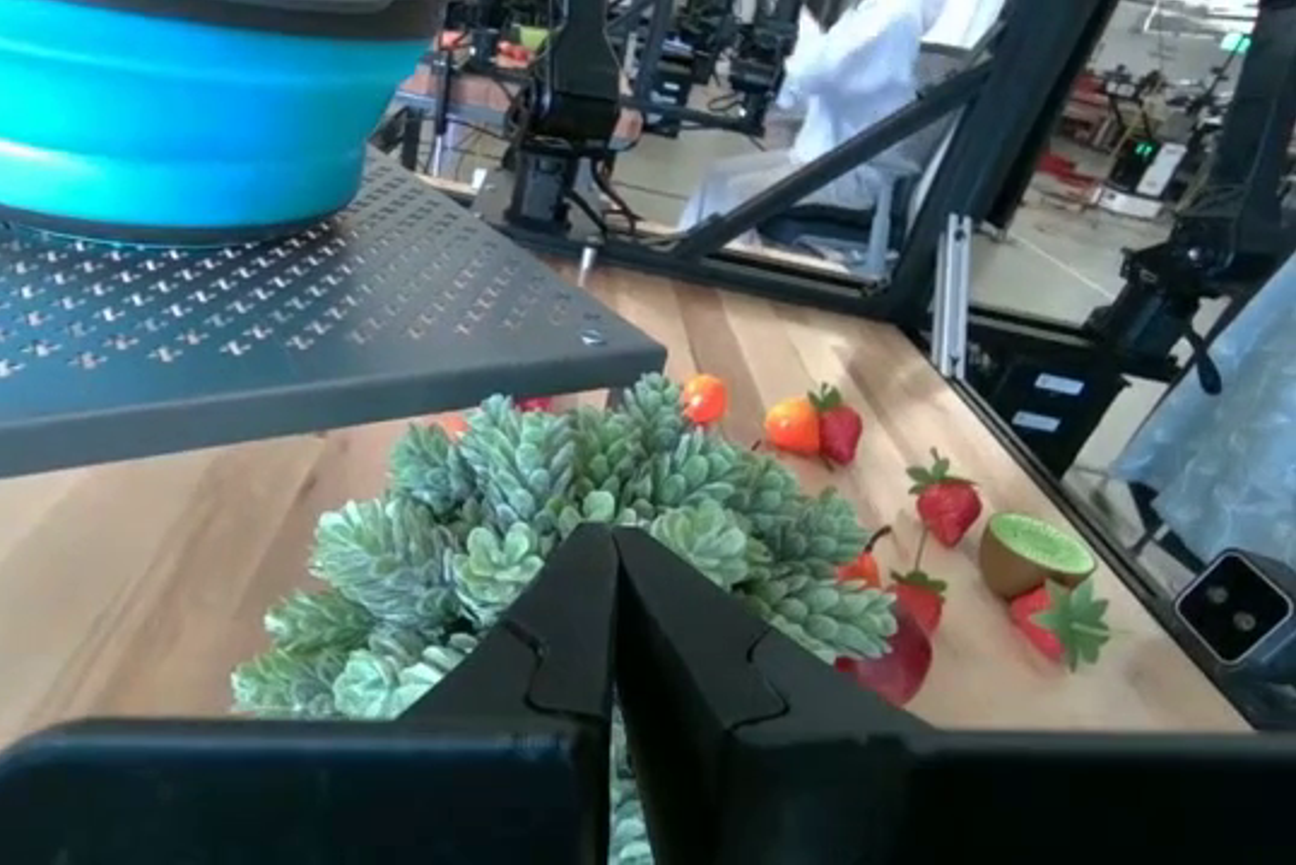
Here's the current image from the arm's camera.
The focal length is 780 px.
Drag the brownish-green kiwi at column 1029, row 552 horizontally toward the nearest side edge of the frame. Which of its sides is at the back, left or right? left
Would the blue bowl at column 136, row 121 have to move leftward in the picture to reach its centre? no
